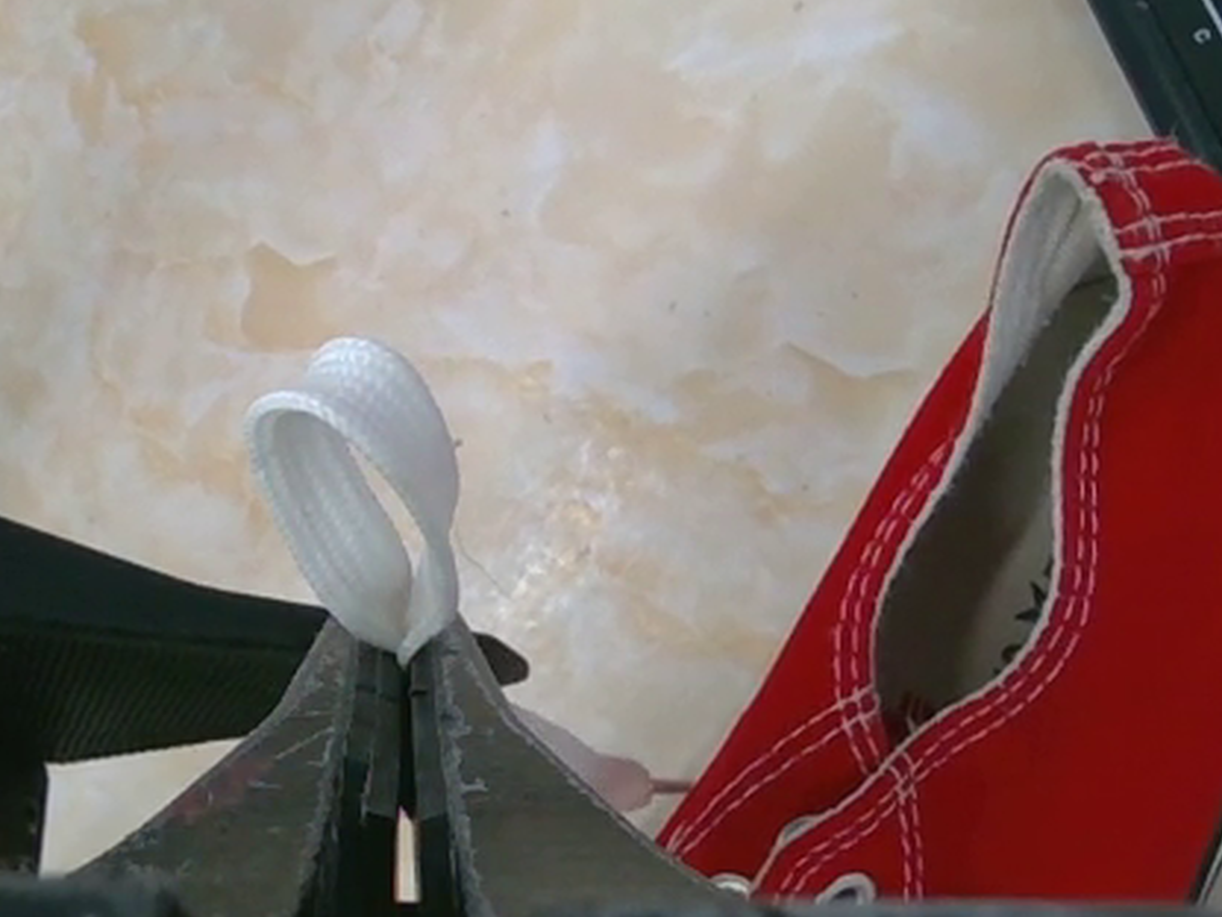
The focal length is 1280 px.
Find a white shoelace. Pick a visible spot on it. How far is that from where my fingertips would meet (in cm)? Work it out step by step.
Where the fingertips would meet: pixel (404, 631), depth ≈ 14.9 cm
White shoelace: pixel (356, 415), depth ≈ 10.5 cm
Ahead = object depth − fingertip depth = 10.5 − 14.9 = -4.4 cm
Right of the fingertips ≈ -0.3 cm
Down from the fingertips ≈ -2.4 cm
Total distance = √(ahead² + right² + down²) = √((-4.4)² + (-0.3)² + (-2.4)²) = 5.0 cm
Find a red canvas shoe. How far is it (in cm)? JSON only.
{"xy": [1108, 577], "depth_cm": 16.1}
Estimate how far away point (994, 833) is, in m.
0.168
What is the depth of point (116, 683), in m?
0.153
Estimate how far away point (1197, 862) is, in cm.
17.3
